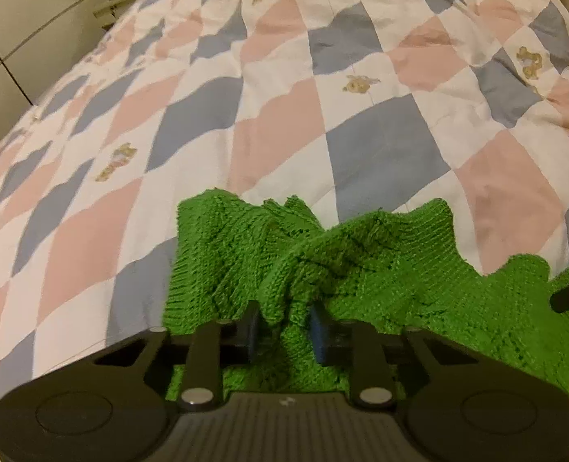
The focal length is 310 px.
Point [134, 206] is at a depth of 33 cm.
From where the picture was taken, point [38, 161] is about 46 cm away.
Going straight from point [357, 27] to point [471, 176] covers 35 cm.
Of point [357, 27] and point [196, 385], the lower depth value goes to point [196, 385].
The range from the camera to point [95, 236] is 31 cm.
